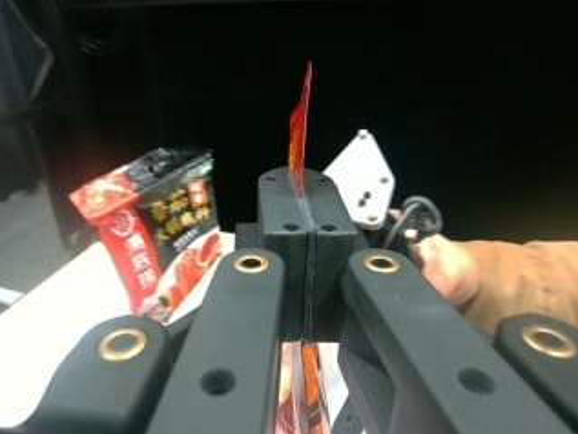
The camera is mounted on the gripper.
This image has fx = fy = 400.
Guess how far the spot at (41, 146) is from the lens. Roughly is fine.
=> approximately 1315 mm
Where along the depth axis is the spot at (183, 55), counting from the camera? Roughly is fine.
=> approximately 1109 mm
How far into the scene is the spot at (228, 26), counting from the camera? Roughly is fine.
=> approximately 1022 mm
